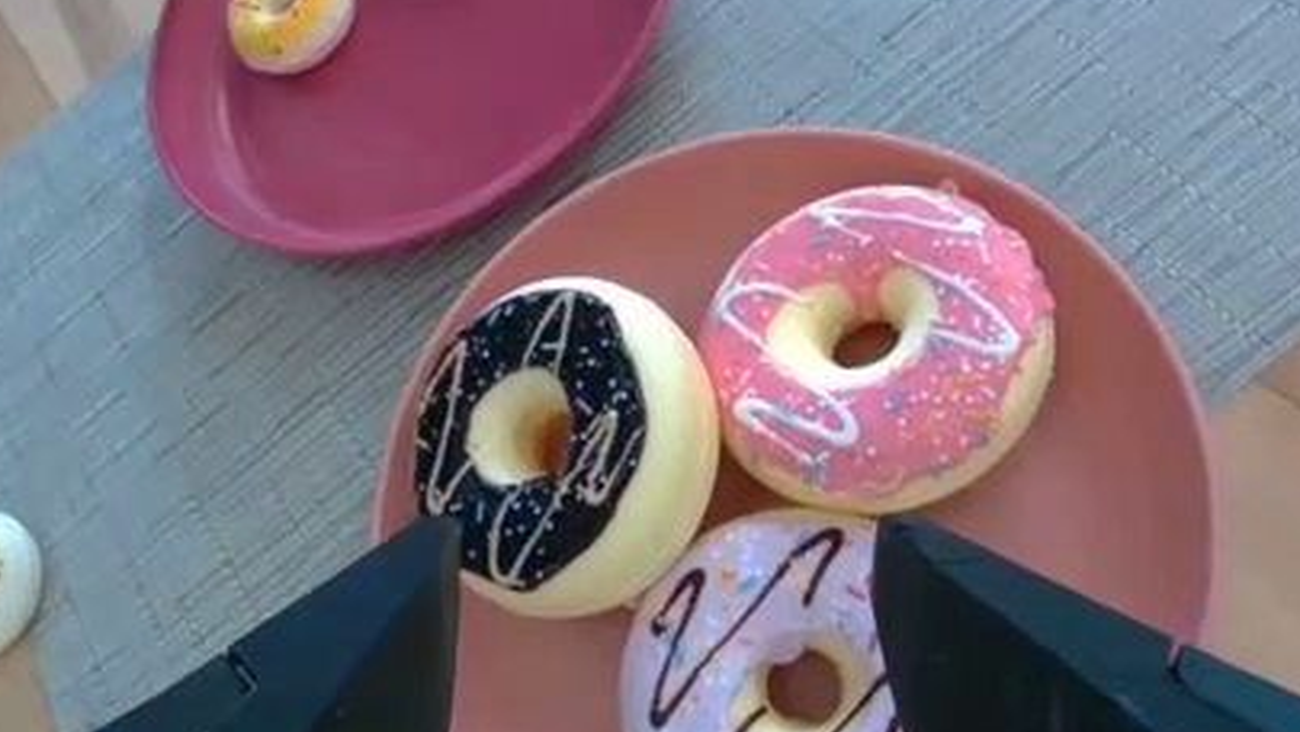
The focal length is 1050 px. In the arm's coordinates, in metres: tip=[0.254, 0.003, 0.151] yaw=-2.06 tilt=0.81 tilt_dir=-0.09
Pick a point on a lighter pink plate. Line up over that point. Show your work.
Lighter pink plate: at (1141, 435)
Spot straight below the gripper: (892, 703)
Gap right in the image ≈ 0.061 m
Gap up in the image ≈ 0.052 m
Image right, in the arm's axes = (cos(yaw), sin(yaw)) = (cos(-2.06), sin(-2.06)) = (-0.470, -0.883)
Image up, in the arm's axes = (-sin(yaw), cos(yaw)) = (0.883, -0.470)
Move = gap right × image right + gap up × image up = 0.061 × (-0.470, -0.883) + 0.052 × (0.883, -0.470) = (0.017, -0.078) m
New position = tip + move = (0.254, 0.003) + (0.017, -0.078) = (0.271, -0.075) m
Length of the move = √(0.017² + (-0.078)²) = 0.080 m
Already lined up (within 0.02 m)? 0.080 ≥ 0.02, so no
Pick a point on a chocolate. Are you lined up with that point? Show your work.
Chocolate: at (547, 451)
Spot straight below the gripper: (892, 703)
Gap right in the image ≈ -0.070 m
Gap up in the image ≈ 0.058 m
Image right, in the arm's axes = (cos(yaw), sin(yaw)) = (cos(-2.06), sin(-2.06)) = (-0.470, -0.883)
Image up, in the arm's axes = (-sin(yaw), cos(yaw)) = (0.883, -0.470)
Move = gap right × image right + gap up × image up = -0.070 × (-0.470, -0.883) + 0.058 × (0.883, -0.470) = (0.084, 0.035) m
New position = tip + move = (0.254, 0.003) + (0.084, 0.035) = (0.338, 0.038) m
Length of the move = √(0.084² + 0.035²) = 0.091 m
Lined up (within 0.02 m)? 0.091 ≥ 0.02, so no
